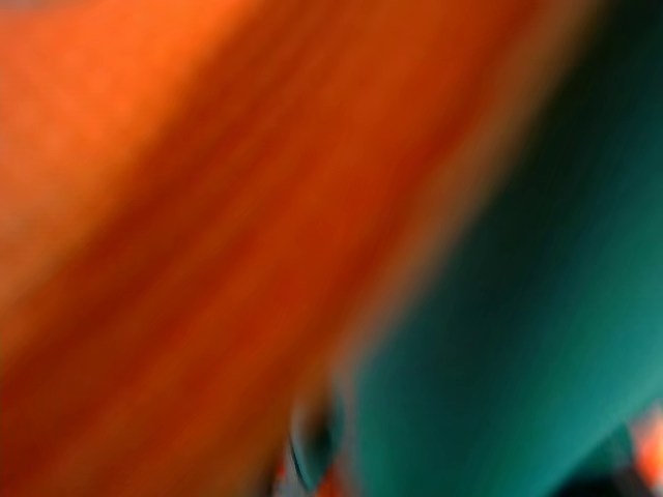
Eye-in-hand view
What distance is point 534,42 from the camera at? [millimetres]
Looks like 69 mm.
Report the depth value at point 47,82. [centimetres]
Looks like 9.3 cm.
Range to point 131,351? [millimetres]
About 92 mm.
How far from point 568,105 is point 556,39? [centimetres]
That's roughly 1.3 cm.
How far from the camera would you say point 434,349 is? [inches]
Approximately 2.6 in.
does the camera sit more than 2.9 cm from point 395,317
Yes
